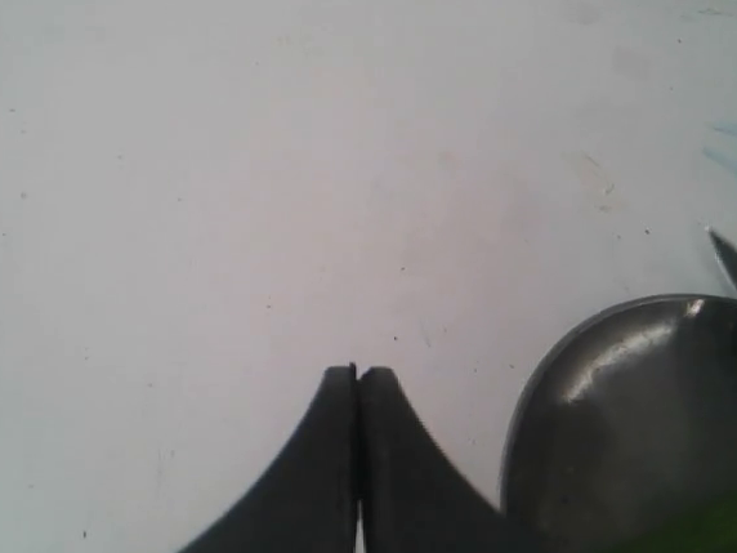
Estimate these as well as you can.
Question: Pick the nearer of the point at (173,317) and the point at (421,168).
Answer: Should be the point at (173,317).

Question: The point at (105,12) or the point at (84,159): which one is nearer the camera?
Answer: The closer one is the point at (84,159).

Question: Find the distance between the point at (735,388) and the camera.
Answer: Roughly 34.9 cm from the viewpoint.

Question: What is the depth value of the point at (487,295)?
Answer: Estimated at 36.7 cm.

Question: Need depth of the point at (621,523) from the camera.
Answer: The camera is 30.0 cm from the point at (621,523).

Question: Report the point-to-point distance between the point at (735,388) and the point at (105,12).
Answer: approx 46.8 cm

